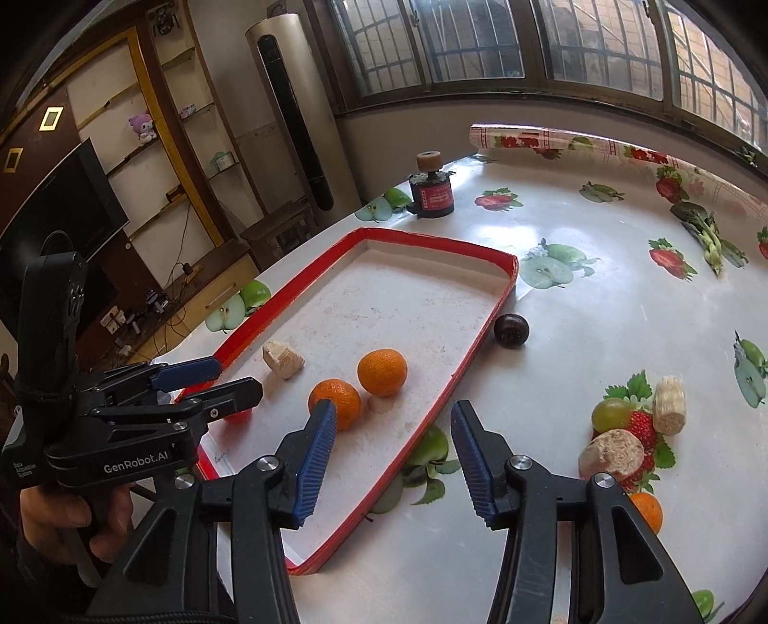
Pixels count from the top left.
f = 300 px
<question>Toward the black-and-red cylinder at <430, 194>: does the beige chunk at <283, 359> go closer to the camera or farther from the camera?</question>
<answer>farther</answer>
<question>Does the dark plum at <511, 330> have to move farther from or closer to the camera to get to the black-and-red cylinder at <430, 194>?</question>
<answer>farther</answer>
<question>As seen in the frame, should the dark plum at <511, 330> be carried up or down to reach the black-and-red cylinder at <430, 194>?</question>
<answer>up</answer>
